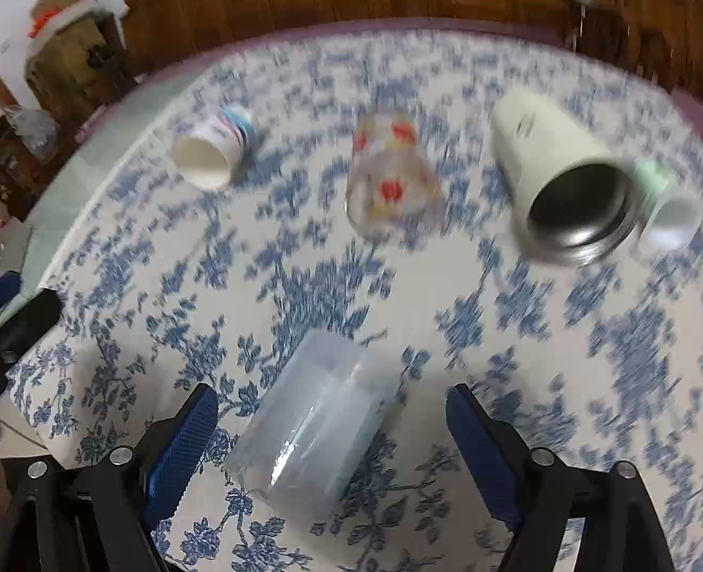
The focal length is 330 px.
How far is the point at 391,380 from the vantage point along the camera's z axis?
0.603ft

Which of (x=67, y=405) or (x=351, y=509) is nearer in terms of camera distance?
(x=351, y=509)

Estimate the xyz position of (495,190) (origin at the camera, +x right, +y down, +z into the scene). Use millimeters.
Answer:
(120, -80, 246)

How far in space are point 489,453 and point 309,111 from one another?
392 millimetres

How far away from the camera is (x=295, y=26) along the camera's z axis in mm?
1015

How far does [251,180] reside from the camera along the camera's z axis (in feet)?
0.994

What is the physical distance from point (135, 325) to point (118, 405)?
0.234 ft

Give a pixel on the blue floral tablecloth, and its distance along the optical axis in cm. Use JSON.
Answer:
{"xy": [600, 370], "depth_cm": 16.0}

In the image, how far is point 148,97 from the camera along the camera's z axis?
622 mm

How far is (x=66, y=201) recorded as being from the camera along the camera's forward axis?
43.1 cm

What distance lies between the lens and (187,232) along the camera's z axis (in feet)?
0.928

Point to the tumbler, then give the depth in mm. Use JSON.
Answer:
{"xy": [563, 183], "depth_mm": 191}

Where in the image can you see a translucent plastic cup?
[318,434]

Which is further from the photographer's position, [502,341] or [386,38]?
[386,38]

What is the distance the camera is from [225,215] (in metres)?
0.283

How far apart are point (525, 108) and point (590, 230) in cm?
10.1

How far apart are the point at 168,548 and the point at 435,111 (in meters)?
0.461

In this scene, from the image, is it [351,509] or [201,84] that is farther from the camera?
[201,84]

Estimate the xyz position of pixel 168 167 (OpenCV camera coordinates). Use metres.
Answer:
(-0.236, -0.159, 0.361)

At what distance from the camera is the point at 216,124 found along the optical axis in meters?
0.277
